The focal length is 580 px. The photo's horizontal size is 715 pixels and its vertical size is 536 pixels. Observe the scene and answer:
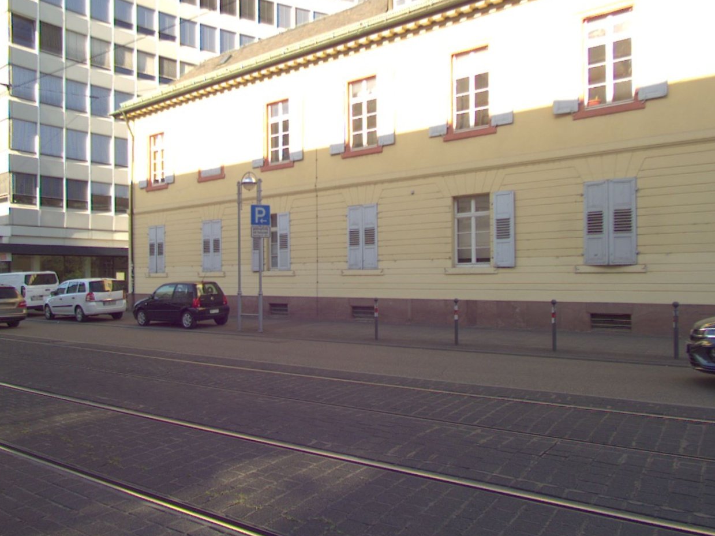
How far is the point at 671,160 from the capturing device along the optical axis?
14404mm

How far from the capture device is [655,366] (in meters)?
10.5

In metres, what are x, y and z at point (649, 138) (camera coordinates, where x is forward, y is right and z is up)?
(14.57, 6.70, 2.94)

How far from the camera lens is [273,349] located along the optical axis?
41.7 ft

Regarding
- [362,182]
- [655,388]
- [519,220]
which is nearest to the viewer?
[655,388]

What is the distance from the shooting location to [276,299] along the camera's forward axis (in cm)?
2055

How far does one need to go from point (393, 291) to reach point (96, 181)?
27390 millimetres

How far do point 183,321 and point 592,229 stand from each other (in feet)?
37.9

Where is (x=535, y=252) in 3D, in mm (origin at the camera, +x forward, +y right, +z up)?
(15943, 4574, 382)

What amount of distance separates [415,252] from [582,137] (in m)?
5.28

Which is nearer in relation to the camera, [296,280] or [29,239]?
[296,280]

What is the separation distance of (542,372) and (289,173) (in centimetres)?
1289

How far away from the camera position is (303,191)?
19907mm

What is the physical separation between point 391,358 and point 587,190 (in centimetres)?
725

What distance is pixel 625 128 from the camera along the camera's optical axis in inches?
585

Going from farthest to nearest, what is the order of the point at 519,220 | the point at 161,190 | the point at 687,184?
the point at 161,190
the point at 519,220
the point at 687,184

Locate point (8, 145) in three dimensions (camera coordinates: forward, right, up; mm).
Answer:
(32468, -21214, 7276)

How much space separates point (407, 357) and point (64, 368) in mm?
6326

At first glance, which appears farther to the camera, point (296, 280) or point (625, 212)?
point (296, 280)

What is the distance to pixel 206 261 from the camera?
22.6 metres

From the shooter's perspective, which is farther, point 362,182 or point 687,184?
point 362,182

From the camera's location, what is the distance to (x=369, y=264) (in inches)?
731

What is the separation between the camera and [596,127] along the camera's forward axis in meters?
15.2
